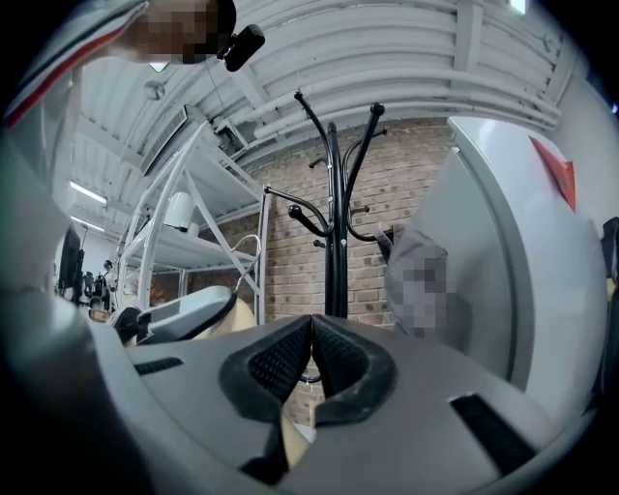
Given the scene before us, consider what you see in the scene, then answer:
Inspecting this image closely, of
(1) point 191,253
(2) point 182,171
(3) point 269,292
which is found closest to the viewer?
(2) point 182,171

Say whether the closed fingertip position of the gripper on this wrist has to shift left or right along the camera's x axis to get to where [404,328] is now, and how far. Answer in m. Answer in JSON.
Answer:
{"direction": "right", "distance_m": 0.155}

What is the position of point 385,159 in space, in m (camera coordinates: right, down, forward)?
(0.530, -0.605, 0.876)

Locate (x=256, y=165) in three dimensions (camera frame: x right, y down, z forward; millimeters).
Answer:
(-542, -811, 1343)

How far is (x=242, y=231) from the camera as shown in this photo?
1.14 metres

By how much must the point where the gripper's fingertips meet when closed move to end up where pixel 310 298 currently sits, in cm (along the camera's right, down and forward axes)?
(1.3, 25.0, 69.8)

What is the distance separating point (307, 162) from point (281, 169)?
0.24 metres

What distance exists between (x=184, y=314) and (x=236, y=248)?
113.5 centimetres

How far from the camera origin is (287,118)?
0.96 metres

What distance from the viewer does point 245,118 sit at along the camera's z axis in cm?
94.6

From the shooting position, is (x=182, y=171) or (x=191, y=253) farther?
(x=191, y=253)

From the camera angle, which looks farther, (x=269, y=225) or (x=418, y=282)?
(x=269, y=225)

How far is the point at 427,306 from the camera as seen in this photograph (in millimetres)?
188

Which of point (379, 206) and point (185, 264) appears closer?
point (379, 206)

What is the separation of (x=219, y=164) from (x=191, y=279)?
1205 millimetres

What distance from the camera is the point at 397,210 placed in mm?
763

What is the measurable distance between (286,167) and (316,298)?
107.0 cm

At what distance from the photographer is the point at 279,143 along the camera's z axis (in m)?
1.33

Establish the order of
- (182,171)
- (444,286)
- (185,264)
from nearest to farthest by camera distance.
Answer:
1. (444,286)
2. (182,171)
3. (185,264)

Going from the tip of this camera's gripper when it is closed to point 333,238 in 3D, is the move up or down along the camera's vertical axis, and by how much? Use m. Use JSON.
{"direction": "up", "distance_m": 0.067}

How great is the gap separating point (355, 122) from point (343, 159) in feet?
3.75

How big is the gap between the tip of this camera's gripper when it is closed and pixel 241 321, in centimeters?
5.3

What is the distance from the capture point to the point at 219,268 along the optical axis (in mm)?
1014

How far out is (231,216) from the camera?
114.5 cm

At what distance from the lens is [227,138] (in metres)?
1.26

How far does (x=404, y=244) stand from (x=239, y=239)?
1167 millimetres

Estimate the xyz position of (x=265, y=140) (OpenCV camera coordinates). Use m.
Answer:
(-0.401, -0.945, 1.132)
